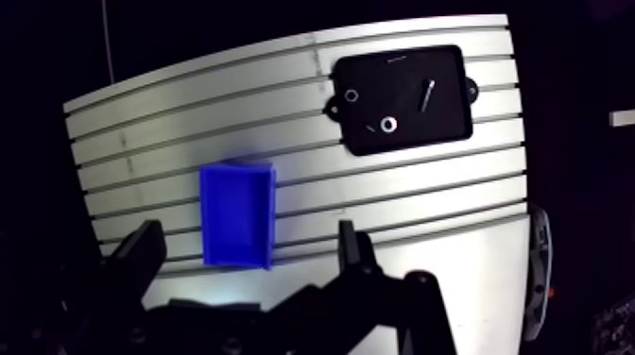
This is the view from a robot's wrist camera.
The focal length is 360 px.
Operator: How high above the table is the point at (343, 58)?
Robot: About 18mm.
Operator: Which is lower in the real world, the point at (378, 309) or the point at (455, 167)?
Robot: The point at (455, 167).
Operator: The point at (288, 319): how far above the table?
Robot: About 468mm.
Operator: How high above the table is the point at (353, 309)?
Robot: About 456mm.
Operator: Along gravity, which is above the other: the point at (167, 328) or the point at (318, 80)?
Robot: The point at (167, 328).
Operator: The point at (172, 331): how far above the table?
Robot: About 474mm.
